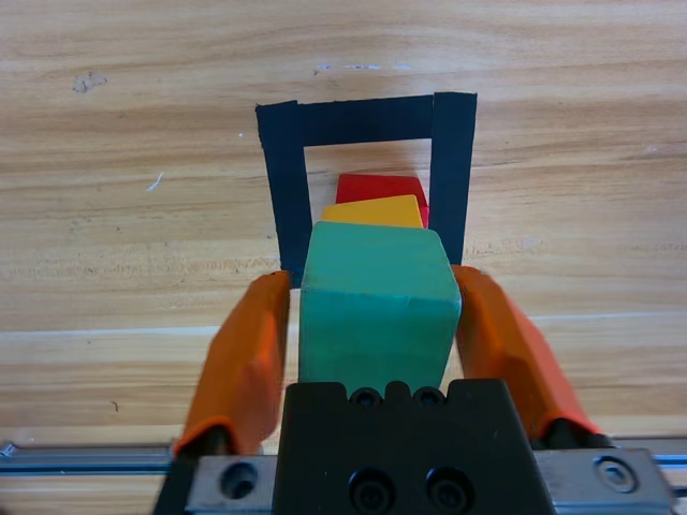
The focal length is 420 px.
The camera sees the spot at pixel (28, 44) at a depth of 7.4 in.
Of the spot at pixel (94, 438) and the spot at pixel (325, 288), the more remote from the camera is the spot at pixel (94, 438).
As for the spot at pixel (86, 78) and the spot at pixel (418, 368), the farther away is the spot at pixel (86, 78).
From the viewpoint of this photo, the spot at pixel (308, 175) is 8.4 in away.
In this image, the depth of the spot at pixel (405, 164) is roughly 8.3 in.
